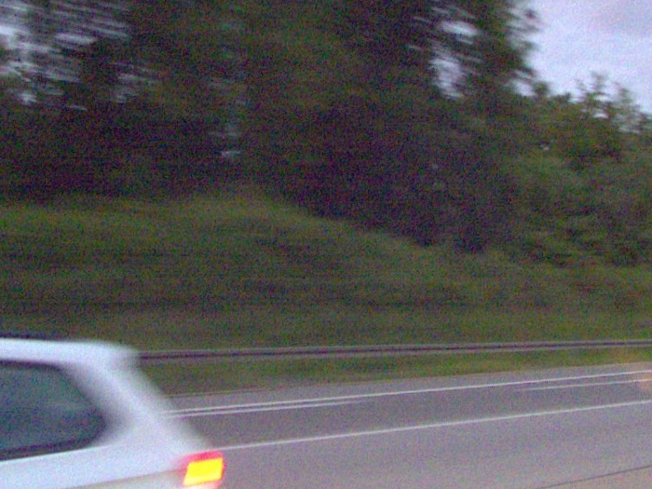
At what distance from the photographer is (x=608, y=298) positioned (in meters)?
48.4

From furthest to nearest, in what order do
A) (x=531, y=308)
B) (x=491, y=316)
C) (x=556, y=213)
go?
(x=556, y=213) > (x=531, y=308) > (x=491, y=316)

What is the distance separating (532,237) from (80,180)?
34023 mm

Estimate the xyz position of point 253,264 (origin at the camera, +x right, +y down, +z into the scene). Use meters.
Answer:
(-2.31, 0.63, 29.40)

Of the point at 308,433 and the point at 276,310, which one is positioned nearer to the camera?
the point at 308,433

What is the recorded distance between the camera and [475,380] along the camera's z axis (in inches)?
934

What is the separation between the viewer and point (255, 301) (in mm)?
28075

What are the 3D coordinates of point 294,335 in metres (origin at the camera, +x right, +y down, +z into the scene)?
(-0.94, 2.60, 27.12)

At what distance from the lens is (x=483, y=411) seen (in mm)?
15417

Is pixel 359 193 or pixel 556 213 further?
pixel 556 213

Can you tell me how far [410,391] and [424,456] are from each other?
1010 centimetres

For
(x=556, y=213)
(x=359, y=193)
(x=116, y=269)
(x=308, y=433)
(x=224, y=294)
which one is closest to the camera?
(x=308, y=433)

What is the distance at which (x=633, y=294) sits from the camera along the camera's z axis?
1962 inches

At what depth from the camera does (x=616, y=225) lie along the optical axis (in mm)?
64635

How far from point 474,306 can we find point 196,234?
48.0ft

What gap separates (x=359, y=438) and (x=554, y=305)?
110ft

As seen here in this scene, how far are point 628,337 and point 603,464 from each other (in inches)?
1460

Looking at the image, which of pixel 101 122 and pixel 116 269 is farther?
pixel 101 122

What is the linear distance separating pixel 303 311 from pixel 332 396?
1076 cm

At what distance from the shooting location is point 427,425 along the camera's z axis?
13.3 m

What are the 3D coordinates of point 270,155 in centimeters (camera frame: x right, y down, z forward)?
(-276, -416, 4555)

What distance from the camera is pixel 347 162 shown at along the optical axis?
46206mm

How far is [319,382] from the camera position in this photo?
22265 mm
